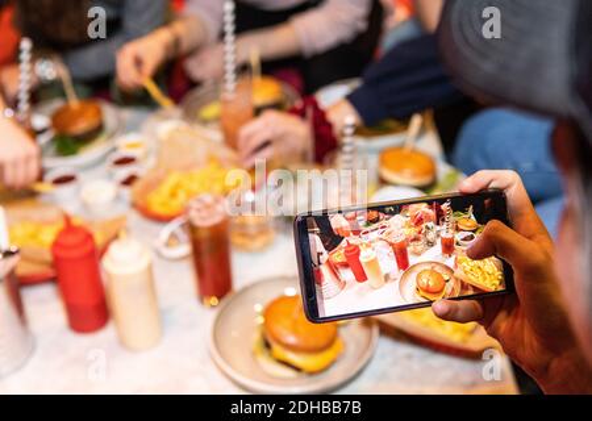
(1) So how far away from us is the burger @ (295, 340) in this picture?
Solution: about 1.51 metres
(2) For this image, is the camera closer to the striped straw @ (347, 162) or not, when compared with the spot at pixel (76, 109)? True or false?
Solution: true
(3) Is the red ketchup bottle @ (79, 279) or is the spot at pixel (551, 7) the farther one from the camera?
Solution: the red ketchup bottle @ (79, 279)
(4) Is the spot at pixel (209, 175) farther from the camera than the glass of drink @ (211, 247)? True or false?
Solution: true
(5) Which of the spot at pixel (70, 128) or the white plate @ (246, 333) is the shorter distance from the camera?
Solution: the white plate @ (246, 333)
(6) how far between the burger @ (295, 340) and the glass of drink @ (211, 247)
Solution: about 0.21 metres
